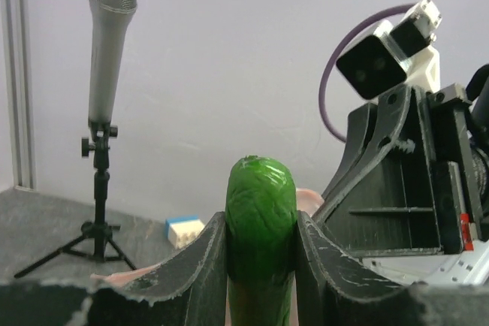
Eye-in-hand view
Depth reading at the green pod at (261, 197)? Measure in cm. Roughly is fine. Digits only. 11
